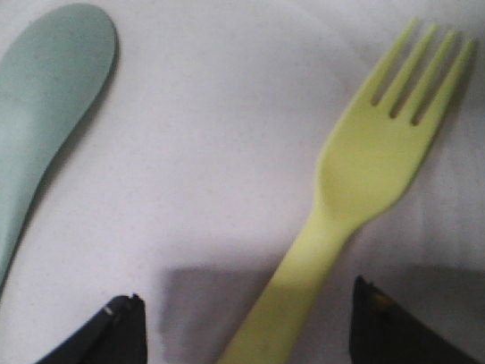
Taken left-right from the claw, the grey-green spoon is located 6 cm left.
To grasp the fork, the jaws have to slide right.
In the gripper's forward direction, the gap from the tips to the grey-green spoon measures 5 cm.
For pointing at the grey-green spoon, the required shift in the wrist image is up.
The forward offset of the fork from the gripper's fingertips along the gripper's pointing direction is 2 cm.
